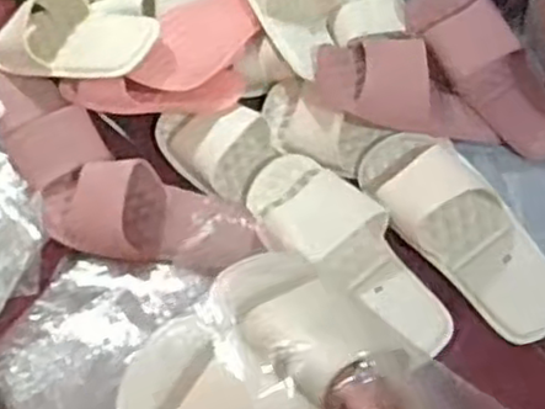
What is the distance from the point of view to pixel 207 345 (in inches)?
23.61

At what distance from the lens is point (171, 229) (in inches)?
34.63

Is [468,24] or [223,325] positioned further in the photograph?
[468,24]

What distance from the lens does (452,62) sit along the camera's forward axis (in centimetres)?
91.1

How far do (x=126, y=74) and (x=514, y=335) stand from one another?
1.608ft

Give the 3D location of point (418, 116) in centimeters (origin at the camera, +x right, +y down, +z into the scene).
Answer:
(15.6, -9.3, 86.8)

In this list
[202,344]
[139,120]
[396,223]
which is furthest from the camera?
[139,120]

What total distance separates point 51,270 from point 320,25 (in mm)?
405

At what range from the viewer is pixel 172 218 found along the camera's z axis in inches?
34.78

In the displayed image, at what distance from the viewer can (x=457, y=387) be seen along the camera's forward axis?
2.024ft

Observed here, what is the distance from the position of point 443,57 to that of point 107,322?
0.46 metres

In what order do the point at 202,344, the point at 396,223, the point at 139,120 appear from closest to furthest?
the point at 202,344
the point at 396,223
the point at 139,120

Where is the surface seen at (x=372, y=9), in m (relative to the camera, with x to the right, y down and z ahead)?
(0.115, -0.222, 0.945)

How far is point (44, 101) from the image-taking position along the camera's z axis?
97.0 centimetres

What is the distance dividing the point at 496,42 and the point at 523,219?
0.656 ft

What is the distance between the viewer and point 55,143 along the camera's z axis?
0.94 metres

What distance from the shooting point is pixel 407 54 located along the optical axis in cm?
88.3

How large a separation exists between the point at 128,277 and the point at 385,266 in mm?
264

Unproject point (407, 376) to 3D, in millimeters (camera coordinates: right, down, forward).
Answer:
(104, 132, 624)

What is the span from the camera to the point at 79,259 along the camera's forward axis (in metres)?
0.89

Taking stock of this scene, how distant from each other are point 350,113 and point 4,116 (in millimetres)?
392

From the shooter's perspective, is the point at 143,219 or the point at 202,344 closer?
the point at 202,344
